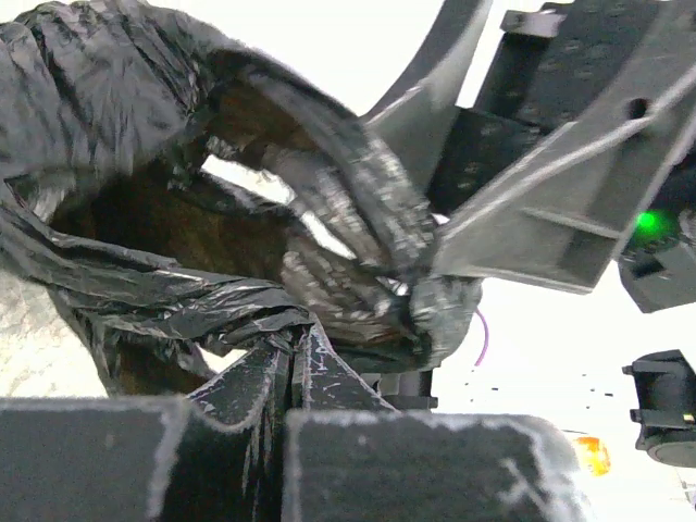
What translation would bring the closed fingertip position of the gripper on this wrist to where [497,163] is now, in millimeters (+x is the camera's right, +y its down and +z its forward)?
(75, -57, 42)

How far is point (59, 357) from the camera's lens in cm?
38.8

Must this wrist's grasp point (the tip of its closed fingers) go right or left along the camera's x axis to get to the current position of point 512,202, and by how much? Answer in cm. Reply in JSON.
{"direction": "right", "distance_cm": 6.3}

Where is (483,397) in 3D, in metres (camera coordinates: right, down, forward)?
(0.145, 0.147, 0.513)

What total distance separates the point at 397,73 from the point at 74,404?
0.726 m

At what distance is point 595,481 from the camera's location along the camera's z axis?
0.834 meters

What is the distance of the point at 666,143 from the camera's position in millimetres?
151

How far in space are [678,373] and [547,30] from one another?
38.6 cm

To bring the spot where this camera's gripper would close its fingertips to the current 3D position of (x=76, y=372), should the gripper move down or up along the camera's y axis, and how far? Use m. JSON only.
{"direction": "down", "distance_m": 0.080}

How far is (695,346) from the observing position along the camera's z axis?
35.0cm

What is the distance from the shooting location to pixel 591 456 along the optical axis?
81.1cm

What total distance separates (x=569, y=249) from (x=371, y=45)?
614mm

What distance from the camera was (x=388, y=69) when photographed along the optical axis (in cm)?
69.6

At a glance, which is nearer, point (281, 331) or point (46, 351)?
point (281, 331)

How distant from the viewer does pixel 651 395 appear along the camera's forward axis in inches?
17.81

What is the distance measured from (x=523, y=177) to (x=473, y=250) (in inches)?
1.00

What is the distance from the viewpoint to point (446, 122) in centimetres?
20.2

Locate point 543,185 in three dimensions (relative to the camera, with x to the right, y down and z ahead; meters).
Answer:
(0.059, -0.023, 0.145)

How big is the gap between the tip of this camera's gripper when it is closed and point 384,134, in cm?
8.0

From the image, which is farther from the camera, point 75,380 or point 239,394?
point 75,380

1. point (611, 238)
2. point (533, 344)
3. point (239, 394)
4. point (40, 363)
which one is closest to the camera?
point (239, 394)

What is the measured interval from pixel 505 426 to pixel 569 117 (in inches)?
6.76

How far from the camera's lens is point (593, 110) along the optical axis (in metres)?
0.151

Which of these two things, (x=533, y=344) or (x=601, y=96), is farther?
(x=533, y=344)

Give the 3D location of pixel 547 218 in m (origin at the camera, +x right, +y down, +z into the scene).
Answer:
(0.062, -0.013, 0.151)

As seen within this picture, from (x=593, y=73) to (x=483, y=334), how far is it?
0.691m

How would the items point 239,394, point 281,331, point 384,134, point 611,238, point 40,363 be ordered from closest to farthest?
1. point 239,394
2. point 281,331
3. point 611,238
4. point 384,134
5. point 40,363
